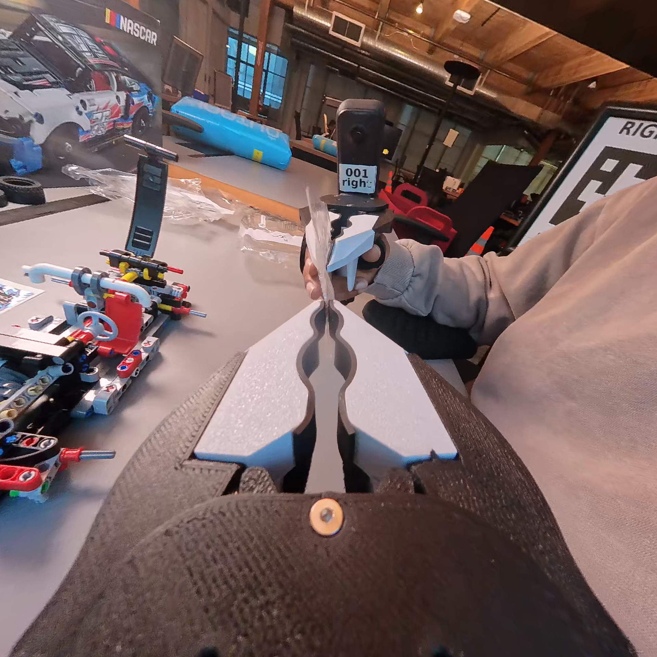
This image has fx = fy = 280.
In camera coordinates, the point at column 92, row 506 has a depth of 148 mm.
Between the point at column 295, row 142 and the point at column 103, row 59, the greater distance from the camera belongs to the point at column 295, row 142.
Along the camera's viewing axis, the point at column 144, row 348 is 225 mm out.
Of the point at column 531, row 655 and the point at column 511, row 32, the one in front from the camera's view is the point at column 531, row 655.
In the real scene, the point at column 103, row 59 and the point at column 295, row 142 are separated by 2507 mm, point to point.
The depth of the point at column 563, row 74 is 4521 mm.
